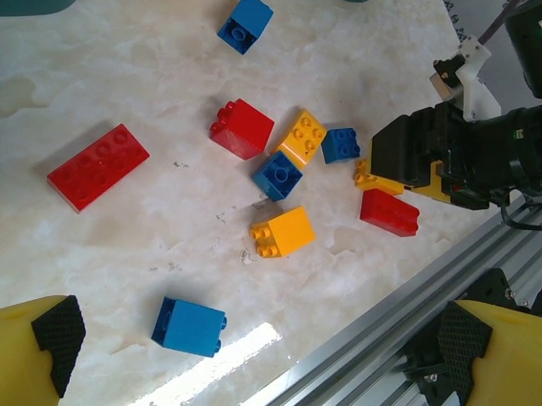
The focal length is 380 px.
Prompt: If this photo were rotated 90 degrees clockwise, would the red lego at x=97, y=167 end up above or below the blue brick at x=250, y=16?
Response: Above

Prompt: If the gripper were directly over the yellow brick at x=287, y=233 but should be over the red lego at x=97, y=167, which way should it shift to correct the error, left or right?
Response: Left

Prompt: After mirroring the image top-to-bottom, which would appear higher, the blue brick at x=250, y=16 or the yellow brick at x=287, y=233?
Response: The yellow brick

